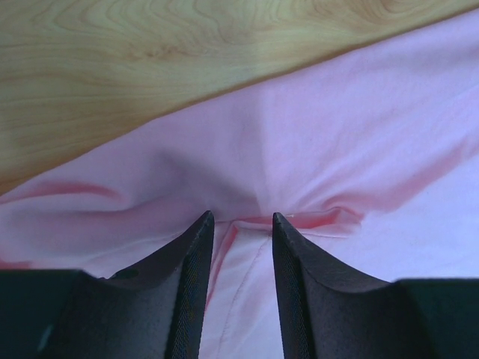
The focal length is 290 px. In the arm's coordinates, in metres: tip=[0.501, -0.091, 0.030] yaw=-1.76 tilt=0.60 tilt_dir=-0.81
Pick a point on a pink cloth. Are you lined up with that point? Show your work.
Pink cloth: at (356, 145)
Where the gripper would land, going straight down: (234, 211)
Error right in the image ≈ 0.076 m
Error up in the image ≈ 0.031 m
Image right, in the arm's axes = (cos(yaw), sin(yaw)) = (cos(-1.76), sin(-1.76)) = (-0.188, -0.982)
Image up, in the arm's axes = (-sin(yaw), cos(yaw)) = (0.982, -0.188)
Move = error right × image right + error up × image up = 0.076 × (-0.188, -0.982) + 0.031 × (0.982, -0.188) = (0.016, -0.080) m
Target = tip + move = (0.501, -0.091) + (0.016, -0.080) = (0.517, -0.171) m
Distance to move = √(0.016² + (-0.080)²) = 0.082 m
Lined up (within 0.02 m)? 0.082 ≥ 0.02, so no
